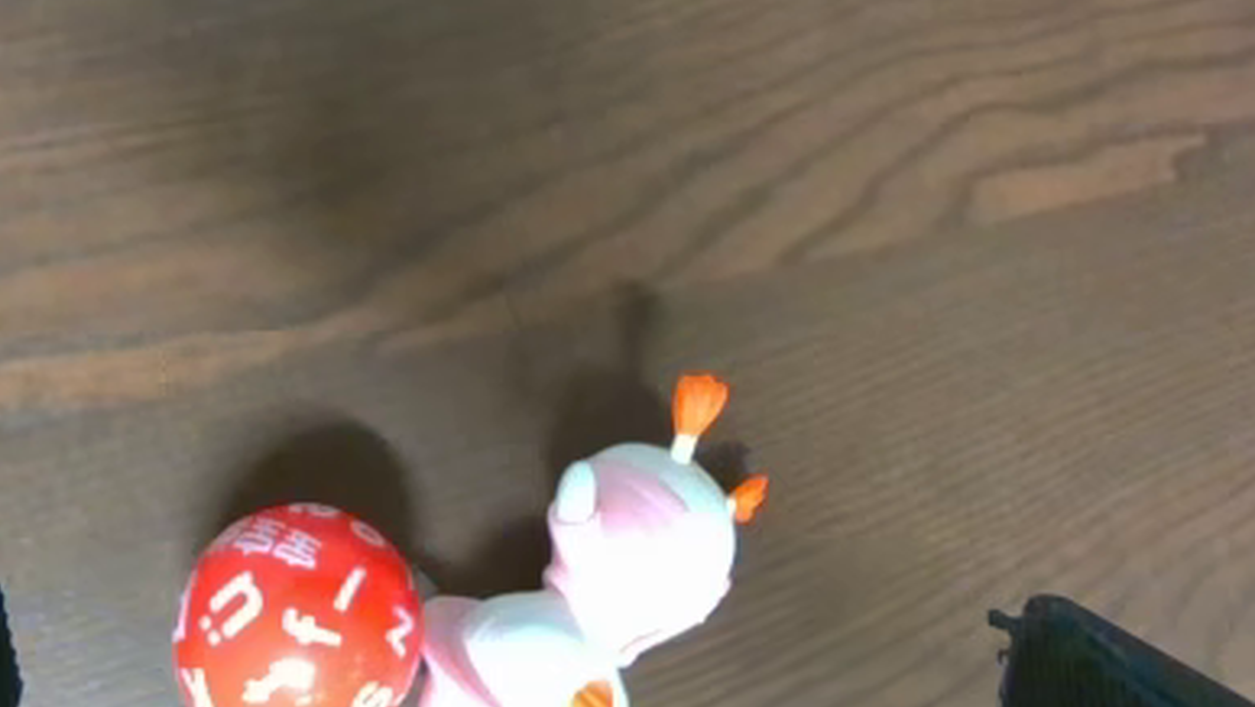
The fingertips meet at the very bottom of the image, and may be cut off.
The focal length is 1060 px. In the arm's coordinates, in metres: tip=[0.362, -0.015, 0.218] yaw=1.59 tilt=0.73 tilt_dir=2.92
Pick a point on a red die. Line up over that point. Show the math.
Red die: pixel (296, 637)
Where the gripper would land: (350, 619)
Gap right in the image ≈ -0.013 m
Gap up in the image ≈ -0.004 m
Image right, in the arm's axes = (cos(yaw), sin(yaw)) = (cos(1.59), sin(1.59)) = (-0.019, 1.000)
Image up, in the arm's axes = (-sin(yaw), cos(yaw)) = (-1.000, -0.019)
Move = gap right × image right + gap up × image up = -0.013 × (-0.019, 1.000) + (-0.004) × (-1.000, -0.019) = (0.004, -0.013) m
New position = tip + move = (0.362, -0.015) + (0.004, -0.013) = (0.366, -0.028) m
Distance to move = √(0.004² + (-0.013)²) = 0.014 m
Lined up before moving (within 0.02 m)? 0.014 < 0.02, so yes
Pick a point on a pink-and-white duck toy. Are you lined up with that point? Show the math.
Pink-and-white duck toy: pixel (526, 650)
Where the gripper would land: (350, 619)
Gap right in the image ≈ 0.048 m
Gap up in the image ≈ -0.008 m
Image right, in the arm's axes = (cos(yaw), sin(yaw)) = (cos(1.59), sin(1.59)) = (-0.019, 1.000)
Image up, in the arm's axes = (-sin(yaw), cos(yaw)) = (-1.000, -0.019)
Move = gap right × image right + gap up × image up = 0.048 × (-0.019, 1.000) + (-0.008) × (-1.000, -0.019) = (0.007, 0.048) m
New position = tip + move = (0.362, -0.015) + (0.007, 0.048) = (0.369, 0.033) m
Distance to move = √(0.007² + 0.048²) = 0.049 m
Lined up (within 0.02 m)? 0.049 ≥ 0.02, so no
